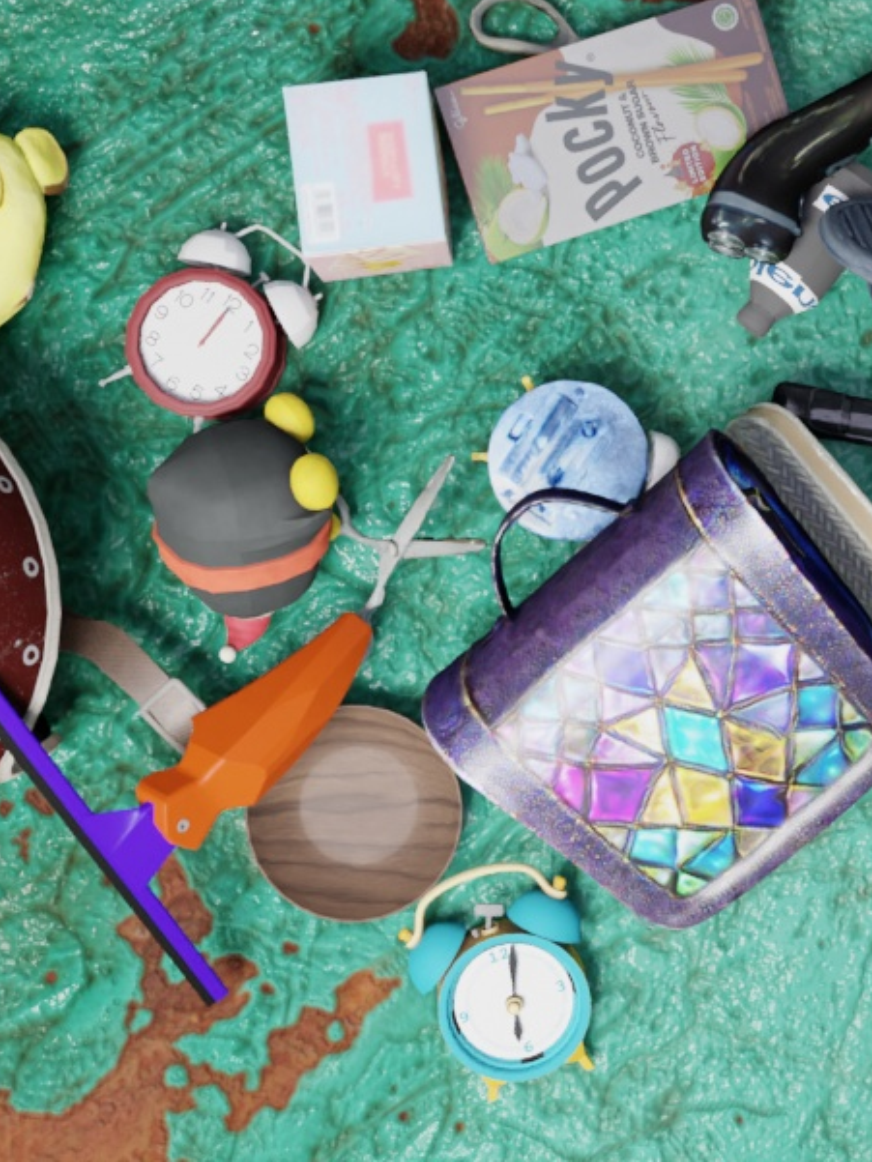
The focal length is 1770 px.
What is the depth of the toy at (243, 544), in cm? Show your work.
Endpoints: (200, 427), (302, 595)
Real size: about 10.7 cm
Size in the image = sqrt((302 - 200)^2 + (595 - 427)^2) = 197 px
Distance = focal length * real size / size in the image = 1770 * 10.7 / 197 = 96.1 cm
